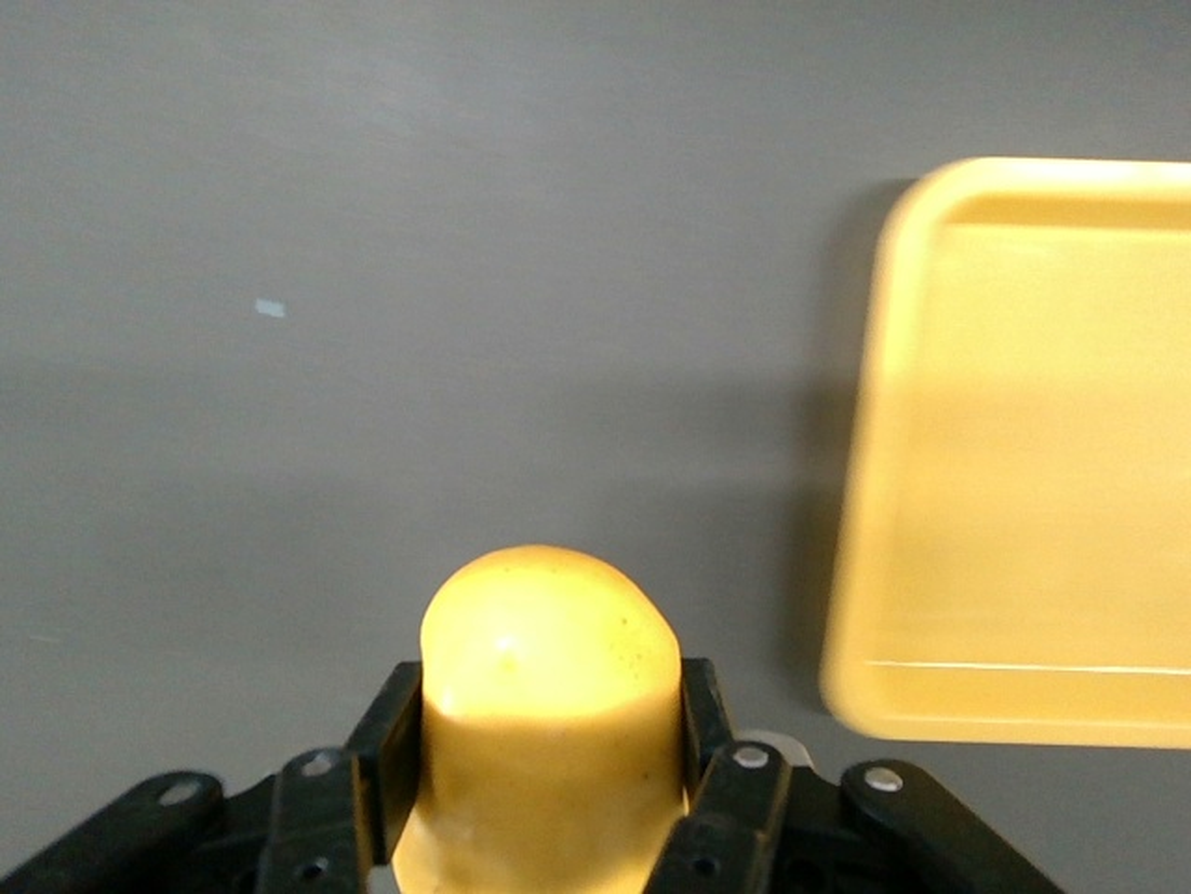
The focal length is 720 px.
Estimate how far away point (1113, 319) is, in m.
0.313
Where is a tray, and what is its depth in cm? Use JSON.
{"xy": [1011, 600], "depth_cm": 35.1}
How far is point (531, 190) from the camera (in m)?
0.305
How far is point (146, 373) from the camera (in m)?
0.329
